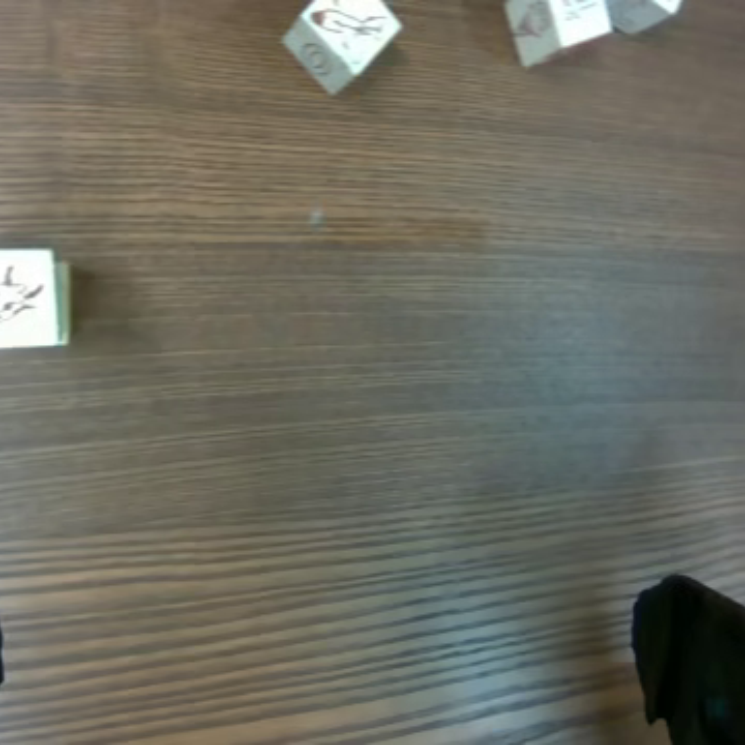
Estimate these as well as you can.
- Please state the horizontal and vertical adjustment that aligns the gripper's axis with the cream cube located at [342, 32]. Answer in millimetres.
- You'd move 6 mm right and 77 mm up.
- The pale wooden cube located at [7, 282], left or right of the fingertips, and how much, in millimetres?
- It's 95 mm left.
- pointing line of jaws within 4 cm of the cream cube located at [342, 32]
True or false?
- false
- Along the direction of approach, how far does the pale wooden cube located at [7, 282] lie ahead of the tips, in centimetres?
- About 12.0 cm along the axis.
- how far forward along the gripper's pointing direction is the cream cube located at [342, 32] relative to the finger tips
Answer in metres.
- 0.216 m.
